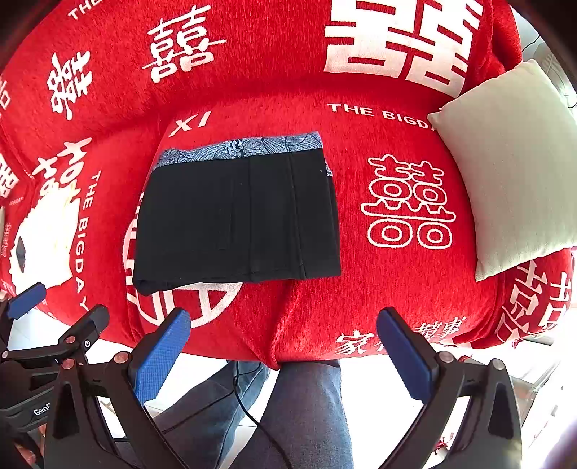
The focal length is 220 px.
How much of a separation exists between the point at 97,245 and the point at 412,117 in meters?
0.74

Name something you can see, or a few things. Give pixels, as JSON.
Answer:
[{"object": "pale green cushion", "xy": [512, 162]}]

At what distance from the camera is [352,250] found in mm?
313

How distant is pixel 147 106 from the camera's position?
360mm

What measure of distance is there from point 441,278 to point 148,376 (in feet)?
1.29

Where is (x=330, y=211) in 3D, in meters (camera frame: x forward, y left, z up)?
(0.255, -0.053, 0.039)

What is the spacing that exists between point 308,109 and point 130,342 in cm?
59.8

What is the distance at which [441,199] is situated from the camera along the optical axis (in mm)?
324

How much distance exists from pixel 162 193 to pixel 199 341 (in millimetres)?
239

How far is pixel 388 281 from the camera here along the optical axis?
0.30 m

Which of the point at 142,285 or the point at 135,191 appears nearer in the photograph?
the point at 142,285

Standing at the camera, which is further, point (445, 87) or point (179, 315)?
point (445, 87)

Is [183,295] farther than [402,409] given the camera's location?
No

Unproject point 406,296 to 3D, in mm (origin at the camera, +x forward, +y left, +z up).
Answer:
(303, -188, -79)

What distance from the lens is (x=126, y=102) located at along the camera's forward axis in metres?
0.33

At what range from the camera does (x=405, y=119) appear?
1.225 ft

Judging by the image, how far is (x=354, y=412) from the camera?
75.4cm

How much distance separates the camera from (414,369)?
0.07 metres
